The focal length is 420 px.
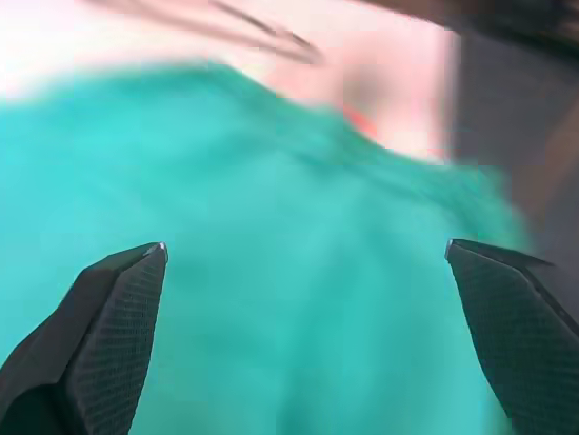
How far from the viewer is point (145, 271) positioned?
0.089 m

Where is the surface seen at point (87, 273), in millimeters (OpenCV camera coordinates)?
(-38, 10, 77)

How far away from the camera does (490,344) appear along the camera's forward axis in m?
0.086

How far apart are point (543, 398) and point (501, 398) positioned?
0.014m

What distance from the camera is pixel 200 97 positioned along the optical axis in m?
0.316

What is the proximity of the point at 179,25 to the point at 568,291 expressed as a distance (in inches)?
17.97

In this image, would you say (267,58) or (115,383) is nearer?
(115,383)

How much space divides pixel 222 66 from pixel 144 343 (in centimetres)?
33.0

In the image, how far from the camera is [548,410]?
0.220 ft

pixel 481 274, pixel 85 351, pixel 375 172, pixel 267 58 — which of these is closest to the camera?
pixel 85 351

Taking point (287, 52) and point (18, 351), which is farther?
point (287, 52)

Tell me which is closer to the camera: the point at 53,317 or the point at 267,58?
the point at 53,317

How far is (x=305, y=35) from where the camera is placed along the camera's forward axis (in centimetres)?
47.7

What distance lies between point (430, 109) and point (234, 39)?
0.701 feet

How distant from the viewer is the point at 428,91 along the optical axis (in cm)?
43.7

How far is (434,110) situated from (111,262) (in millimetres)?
389

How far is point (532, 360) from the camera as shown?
0.072m

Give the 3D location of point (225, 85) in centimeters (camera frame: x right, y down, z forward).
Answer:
(-5.2, -10.8, 33.9)

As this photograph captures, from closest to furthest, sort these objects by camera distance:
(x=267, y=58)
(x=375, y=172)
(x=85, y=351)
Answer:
(x=85, y=351), (x=375, y=172), (x=267, y=58)

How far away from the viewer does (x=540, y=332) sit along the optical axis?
7.0 cm

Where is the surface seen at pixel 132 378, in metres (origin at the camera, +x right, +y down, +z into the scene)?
(-0.030, 0.030, 0.077)

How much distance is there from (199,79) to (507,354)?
0.315m

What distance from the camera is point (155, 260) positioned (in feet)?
0.314
